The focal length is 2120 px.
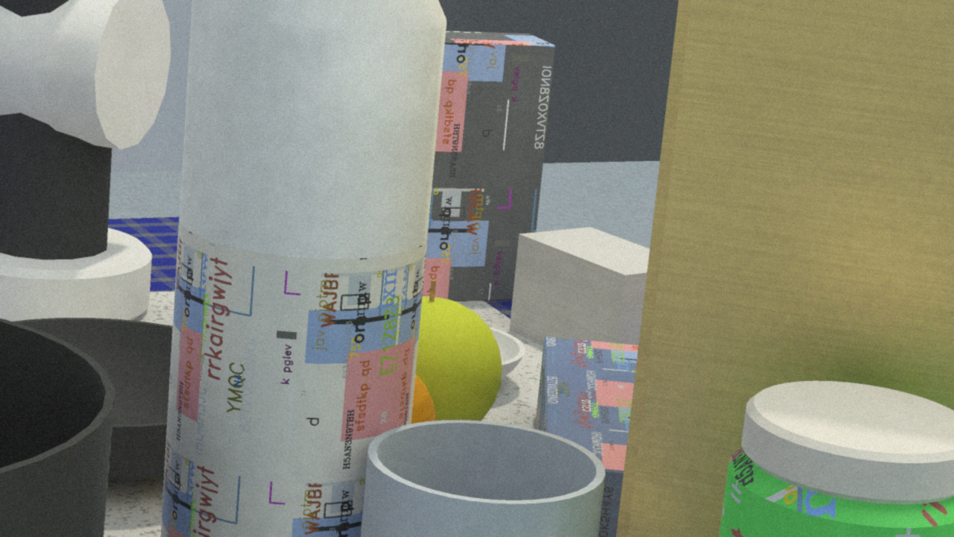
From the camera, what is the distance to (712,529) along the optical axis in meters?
0.71

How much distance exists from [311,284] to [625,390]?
0.30 metres

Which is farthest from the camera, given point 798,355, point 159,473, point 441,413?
point 441,413

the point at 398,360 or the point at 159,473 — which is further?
the point at 159,473

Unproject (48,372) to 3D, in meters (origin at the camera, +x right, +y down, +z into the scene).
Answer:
(-0.149, 0.036, 0.735)

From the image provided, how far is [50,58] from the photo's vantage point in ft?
3.57

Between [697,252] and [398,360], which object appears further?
[398,360]

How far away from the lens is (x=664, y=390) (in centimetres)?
70.3

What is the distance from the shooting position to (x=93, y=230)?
1.14 metres

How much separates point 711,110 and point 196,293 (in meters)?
0.19

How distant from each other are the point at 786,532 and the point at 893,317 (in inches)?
4.39

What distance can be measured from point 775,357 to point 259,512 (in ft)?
0.61

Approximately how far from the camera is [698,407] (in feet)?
2.30

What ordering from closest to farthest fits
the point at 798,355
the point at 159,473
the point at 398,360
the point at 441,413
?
the point at 798,355 → the point at 398,360 → the point at 159,473 → the point at 441,413

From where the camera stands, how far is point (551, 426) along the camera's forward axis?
921 mm

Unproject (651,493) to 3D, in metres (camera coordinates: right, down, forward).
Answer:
(0.058, 0.075, 0.713)

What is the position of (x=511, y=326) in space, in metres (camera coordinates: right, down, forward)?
(0.020, 0.033, 1.205)

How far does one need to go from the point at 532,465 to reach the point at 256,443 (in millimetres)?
102

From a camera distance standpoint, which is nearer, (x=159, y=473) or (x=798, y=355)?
(x=798, y=355)

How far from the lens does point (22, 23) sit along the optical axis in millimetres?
1094

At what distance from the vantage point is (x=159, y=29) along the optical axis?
3.751 feet

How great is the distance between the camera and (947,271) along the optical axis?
0.67m

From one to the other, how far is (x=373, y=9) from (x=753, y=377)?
0.17 m
